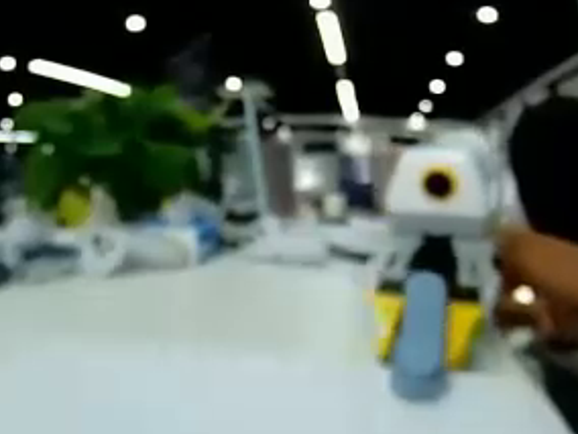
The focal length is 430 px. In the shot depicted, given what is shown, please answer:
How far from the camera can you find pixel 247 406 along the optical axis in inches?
7.55

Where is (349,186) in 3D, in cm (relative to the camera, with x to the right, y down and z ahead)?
(88.9, -47.2, 645.6)

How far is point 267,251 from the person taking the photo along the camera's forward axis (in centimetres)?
59.0

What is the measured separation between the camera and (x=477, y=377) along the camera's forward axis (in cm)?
22.7

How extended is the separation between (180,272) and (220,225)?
16.5cm

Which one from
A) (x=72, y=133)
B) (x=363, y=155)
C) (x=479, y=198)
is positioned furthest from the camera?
(x=363, y=155)

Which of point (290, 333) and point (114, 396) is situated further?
point (290, 333)

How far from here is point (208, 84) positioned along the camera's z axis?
2008mm

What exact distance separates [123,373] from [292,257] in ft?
1.219

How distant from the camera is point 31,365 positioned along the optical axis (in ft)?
0.732

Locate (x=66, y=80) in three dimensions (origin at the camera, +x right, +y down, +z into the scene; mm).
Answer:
(-2825, -1943, 4974)

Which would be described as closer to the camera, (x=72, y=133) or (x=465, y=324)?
(x=465, y=324)

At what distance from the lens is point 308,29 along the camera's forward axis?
4584mm

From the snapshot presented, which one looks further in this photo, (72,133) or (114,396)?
(72,133)

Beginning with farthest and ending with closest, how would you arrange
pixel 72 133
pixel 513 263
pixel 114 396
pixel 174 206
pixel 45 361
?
pixel 174 206 > pixel 72 133 > pixel 513 263 > pixel 45 361 > pixel 114 396

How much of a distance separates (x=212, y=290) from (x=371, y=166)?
6.176 m

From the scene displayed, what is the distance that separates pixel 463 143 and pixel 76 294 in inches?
15.36

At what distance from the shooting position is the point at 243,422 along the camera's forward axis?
17.5 cm

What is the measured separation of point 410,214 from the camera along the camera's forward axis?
1.061 ft

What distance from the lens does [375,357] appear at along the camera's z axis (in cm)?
25.8

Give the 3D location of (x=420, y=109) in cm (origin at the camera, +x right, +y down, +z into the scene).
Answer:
(202.0, -175.9, 645.4)

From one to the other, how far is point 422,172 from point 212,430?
0.230m

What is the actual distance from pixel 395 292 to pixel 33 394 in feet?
0.743
